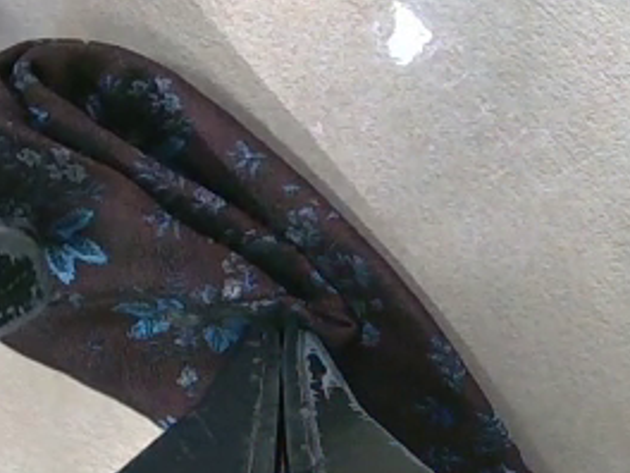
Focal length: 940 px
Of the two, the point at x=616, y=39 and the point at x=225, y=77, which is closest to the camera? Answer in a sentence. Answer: That's the point at x=616, y=39.
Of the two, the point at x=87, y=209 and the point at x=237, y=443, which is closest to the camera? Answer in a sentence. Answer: That's the point at x=237, y=443.
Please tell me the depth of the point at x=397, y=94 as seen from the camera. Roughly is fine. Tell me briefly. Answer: Maybe 14 cm.
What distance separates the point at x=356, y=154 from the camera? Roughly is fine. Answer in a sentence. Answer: I'd say 15 cm.
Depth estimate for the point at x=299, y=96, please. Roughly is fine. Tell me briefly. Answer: Estimated at 15 cm.
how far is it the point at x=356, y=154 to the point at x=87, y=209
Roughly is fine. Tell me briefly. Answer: Roughly 4 cm in a straight line.
